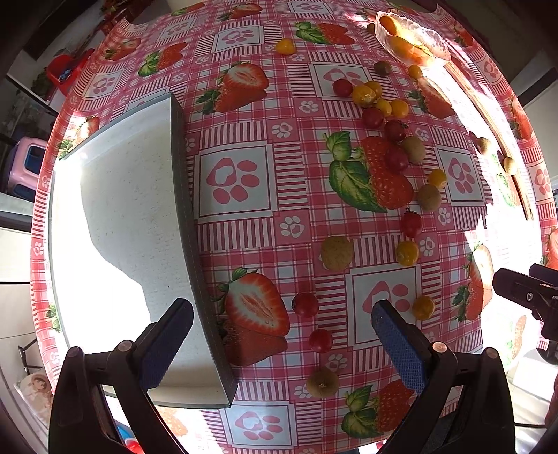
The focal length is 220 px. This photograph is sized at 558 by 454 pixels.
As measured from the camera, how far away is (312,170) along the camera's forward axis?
0.181 metres

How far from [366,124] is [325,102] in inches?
1.90

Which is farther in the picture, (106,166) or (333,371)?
(106,166)

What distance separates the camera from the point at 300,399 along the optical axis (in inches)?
6.29

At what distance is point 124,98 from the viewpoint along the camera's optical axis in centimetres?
20.4

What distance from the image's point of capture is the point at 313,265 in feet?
0.568

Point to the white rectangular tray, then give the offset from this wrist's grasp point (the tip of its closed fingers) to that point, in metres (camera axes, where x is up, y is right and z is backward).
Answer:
[132, 223], offset (0.049, -0.147, -0.046)

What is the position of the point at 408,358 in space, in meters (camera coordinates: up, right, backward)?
(-0.048, 0.051, -0.065)

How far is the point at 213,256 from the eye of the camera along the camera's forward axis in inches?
6.93

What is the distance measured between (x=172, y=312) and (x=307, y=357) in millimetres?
127

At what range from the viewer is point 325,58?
19.7 cm

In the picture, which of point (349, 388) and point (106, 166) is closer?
point (349, 388)

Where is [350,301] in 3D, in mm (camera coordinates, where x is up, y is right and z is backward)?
(-53, 58, -169)

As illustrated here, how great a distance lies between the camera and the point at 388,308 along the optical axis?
0.092 meters

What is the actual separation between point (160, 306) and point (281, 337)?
113mm

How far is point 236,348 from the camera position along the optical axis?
0.550 ft

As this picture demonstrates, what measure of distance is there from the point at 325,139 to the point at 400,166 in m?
0.074
